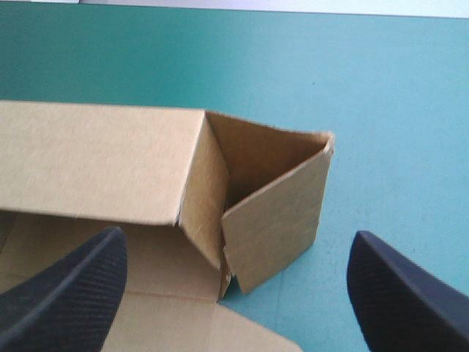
Prompt: How far must the arm move sideways so the gripper is aligned with the box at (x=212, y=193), in mm?
Response: Left by 21 mm

Prompt: how far do I still have to push forward to be even with the box
[mm]
Response: 198 mm

